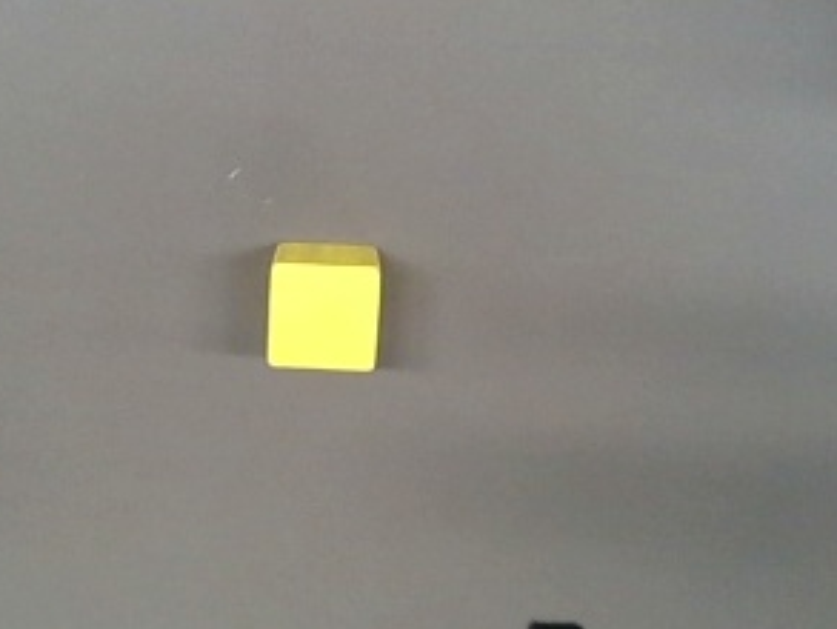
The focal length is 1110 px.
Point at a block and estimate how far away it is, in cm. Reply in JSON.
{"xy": [324, 284], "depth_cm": 49.3}
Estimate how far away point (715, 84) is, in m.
0.51
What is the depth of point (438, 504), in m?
0.56
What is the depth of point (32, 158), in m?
0.54
